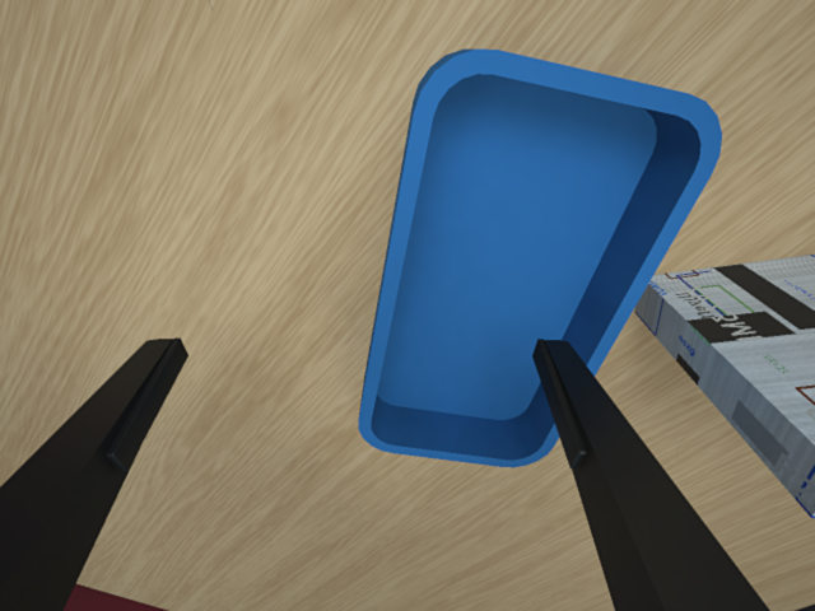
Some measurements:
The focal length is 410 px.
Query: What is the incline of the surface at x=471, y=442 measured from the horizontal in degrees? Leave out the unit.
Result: 90
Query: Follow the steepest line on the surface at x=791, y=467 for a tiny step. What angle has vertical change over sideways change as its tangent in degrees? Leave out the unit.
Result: 90
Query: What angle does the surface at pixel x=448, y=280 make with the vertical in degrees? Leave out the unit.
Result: 90
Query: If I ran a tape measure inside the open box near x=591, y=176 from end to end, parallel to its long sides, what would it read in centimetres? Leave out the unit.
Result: 14
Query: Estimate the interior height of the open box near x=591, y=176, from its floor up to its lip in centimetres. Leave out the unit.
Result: 2
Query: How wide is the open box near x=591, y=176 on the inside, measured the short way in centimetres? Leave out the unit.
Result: 7
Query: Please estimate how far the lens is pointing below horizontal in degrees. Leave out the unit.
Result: 58
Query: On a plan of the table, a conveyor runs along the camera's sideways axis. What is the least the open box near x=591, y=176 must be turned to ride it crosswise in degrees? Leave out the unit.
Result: 10
